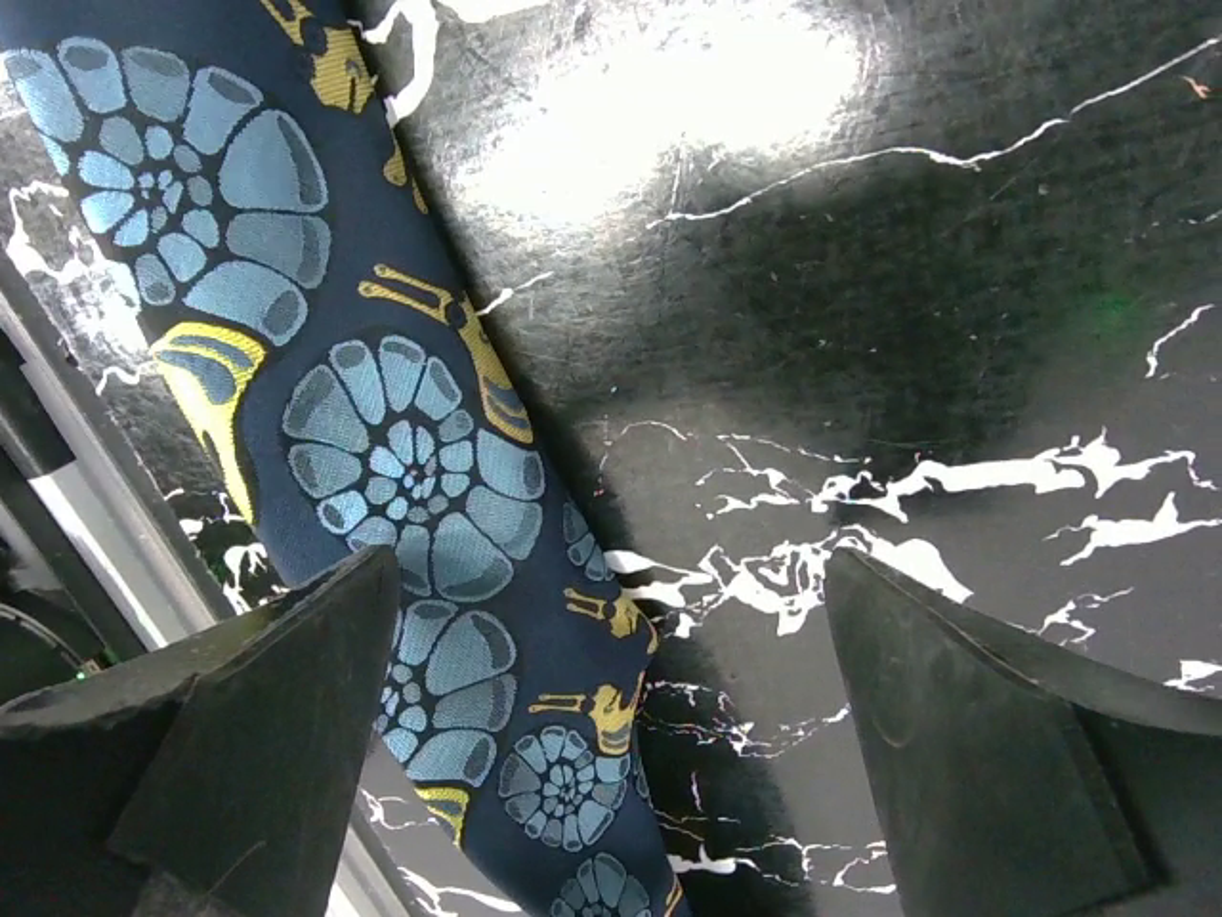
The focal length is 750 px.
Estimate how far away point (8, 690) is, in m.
0.233
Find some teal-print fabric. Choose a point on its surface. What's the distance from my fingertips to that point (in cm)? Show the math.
Where the fingertips would meet: at (609, 564), depth ≈ 14.9 cm
Teal-print fabric: at (222, 148), depth ≈ 12.4 cm
Forward = object depth - fingertip depth = 12.4 - 14.9 = -2.5 cm
Right of the fingertips ≈ -6.4 cm
Down from the fingertips ≈ -7.3 cm
Straight-line distance = √(forward² + right² + down²) = √((-2.5)² + (-6.4)² + (-7.3)²) = 10.0 cm
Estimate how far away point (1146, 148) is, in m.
0.111
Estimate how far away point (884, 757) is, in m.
0.119
